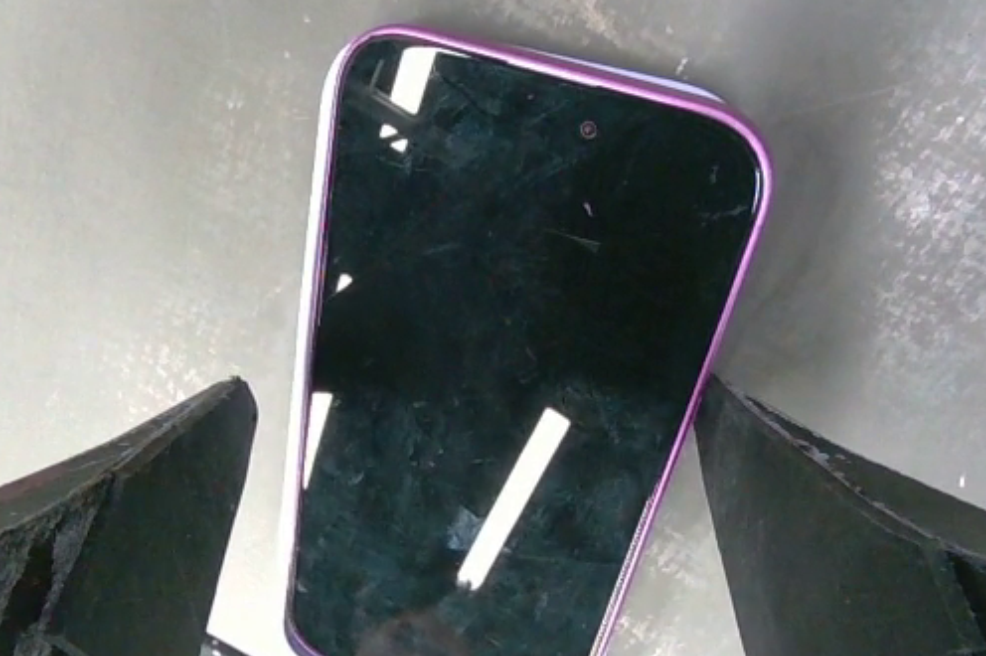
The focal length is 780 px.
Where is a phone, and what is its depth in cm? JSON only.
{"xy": [537, 221], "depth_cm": 13.2}
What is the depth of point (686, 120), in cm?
12.2
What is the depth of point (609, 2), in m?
0.129
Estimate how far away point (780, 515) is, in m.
0.109
